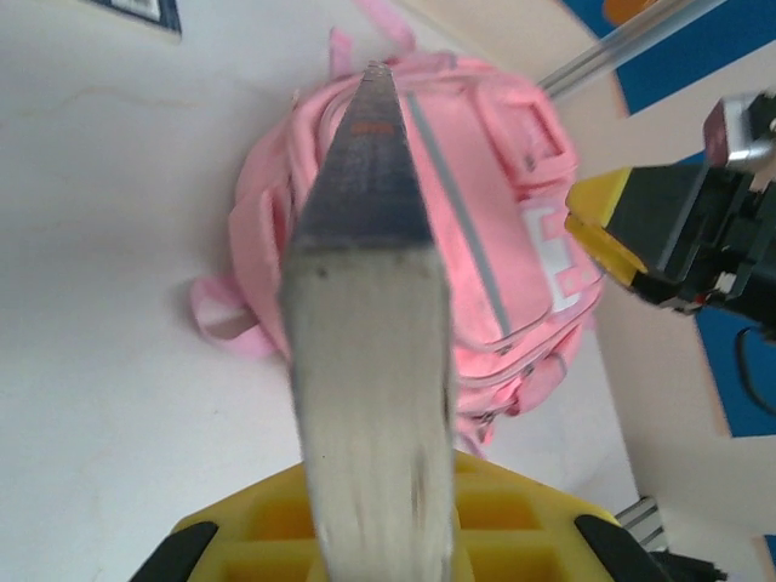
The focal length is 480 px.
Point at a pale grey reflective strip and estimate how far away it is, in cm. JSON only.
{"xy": [434, 152], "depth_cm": 36.8}
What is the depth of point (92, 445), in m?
0.26
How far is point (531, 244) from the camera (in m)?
0.44
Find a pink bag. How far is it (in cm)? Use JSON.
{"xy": [491, 150], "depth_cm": 44.1}
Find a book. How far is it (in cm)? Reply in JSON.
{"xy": [365, 303], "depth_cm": 4.2}
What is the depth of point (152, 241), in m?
0.32
